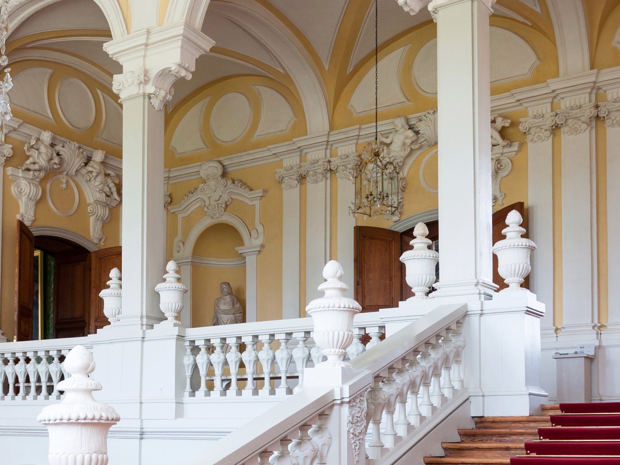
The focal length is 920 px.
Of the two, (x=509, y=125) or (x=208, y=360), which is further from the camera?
(x=509, y=125)

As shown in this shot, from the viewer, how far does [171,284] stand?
26.8ft

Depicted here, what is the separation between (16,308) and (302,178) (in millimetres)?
4251

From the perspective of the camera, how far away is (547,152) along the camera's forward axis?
1067cm

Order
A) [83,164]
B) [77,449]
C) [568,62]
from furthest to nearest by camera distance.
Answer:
[83,164] → [568,62] → [77,449]

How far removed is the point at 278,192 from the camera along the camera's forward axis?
13.0 meters

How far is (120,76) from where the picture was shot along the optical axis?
30.4 ft

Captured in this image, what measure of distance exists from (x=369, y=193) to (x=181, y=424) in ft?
12.3

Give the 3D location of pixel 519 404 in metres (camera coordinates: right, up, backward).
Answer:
(1.46, -1.20, -6.41)

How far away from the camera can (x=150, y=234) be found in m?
8.76

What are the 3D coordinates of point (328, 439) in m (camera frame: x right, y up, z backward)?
(0.10, -1.13, -4.97)

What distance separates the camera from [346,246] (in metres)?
12.2

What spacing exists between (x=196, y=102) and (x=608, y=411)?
9.30 meters

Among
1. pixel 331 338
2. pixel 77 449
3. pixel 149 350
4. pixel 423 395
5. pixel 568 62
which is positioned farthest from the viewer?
pixel 568 62

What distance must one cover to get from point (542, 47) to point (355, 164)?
2.75 m

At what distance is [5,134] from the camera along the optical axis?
36.9 feet

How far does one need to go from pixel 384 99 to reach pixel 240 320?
364cm

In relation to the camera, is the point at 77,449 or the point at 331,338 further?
the point at 331,338

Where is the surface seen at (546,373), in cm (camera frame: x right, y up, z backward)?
(243, -145, -951)

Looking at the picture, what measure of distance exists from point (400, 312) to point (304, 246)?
586 centimetres

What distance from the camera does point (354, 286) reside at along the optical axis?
11.5 metres

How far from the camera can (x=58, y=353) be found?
9068mm

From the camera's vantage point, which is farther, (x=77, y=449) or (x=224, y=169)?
(x=224, y=169)
